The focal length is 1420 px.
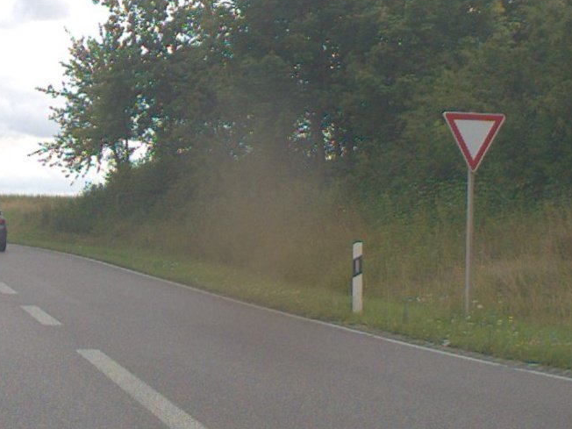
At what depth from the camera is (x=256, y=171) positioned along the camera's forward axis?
44.9 meters

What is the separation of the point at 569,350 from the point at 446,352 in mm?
1303

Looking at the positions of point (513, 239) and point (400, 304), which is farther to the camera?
point (513, 239)

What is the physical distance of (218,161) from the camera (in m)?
49.9

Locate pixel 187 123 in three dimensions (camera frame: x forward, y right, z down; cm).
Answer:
(5123, -358, -314)

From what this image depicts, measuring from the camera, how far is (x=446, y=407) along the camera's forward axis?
11.3 metres

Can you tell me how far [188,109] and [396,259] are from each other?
2248 centimetres

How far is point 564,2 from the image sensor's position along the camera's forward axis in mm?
35525

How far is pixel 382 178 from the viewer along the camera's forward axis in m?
35.6

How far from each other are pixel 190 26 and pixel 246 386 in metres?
41.2

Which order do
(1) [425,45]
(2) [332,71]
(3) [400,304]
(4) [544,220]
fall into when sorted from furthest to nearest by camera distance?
(2) [332,71] > (1) [425,45] > (4) [544,220] > (3) [400,304]

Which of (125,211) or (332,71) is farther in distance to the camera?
(125,211)

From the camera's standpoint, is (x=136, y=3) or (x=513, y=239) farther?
(x=136, y=3)

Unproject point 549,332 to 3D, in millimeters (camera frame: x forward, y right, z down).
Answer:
(18223, 3252, 1393)

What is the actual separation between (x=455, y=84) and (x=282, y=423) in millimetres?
22468

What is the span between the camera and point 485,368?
14.4m

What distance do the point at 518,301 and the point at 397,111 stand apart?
56.7ft

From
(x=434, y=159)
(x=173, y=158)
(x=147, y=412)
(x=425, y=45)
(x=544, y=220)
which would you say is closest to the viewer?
(x=147, y=412)

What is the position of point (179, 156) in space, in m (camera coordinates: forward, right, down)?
(53.42, -4.00, -2.09)

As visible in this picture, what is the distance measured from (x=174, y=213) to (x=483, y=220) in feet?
67.7

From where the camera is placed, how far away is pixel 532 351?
51.4ft

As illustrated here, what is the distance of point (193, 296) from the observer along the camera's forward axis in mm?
24174

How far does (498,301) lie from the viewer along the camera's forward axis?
74.7ft
